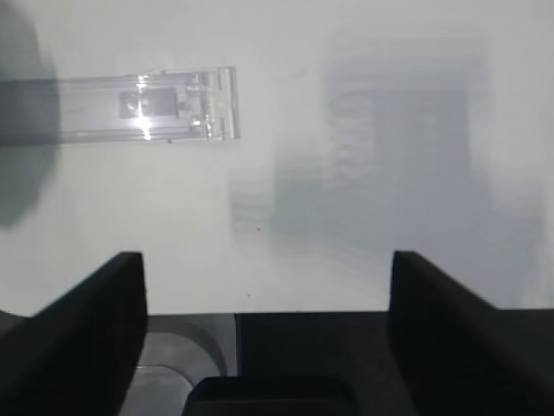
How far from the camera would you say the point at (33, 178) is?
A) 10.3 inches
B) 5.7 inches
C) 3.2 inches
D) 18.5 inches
A)

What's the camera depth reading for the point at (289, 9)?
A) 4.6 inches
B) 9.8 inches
B)

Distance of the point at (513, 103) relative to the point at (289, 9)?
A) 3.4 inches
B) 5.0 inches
B)

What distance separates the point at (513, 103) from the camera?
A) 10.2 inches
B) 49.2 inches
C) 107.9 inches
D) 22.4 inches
A)

